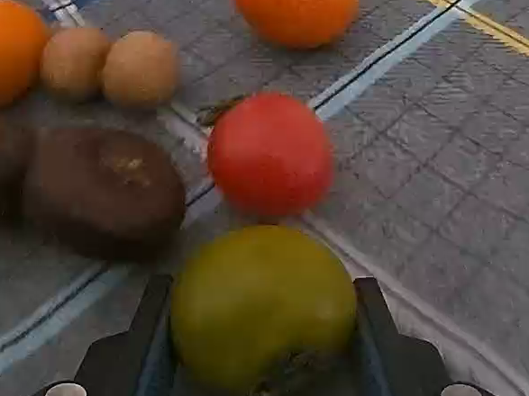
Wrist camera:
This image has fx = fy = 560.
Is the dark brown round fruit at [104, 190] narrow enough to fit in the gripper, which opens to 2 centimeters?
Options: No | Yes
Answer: No
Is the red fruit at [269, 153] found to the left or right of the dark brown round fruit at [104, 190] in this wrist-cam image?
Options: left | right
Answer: right
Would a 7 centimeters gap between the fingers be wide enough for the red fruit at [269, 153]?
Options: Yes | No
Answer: Yes
